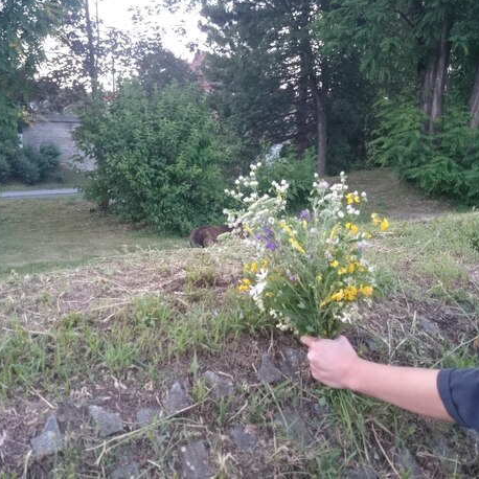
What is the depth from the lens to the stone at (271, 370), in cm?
247.7
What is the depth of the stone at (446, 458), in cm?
243.0
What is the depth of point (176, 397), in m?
2.268
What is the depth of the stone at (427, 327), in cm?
301.2
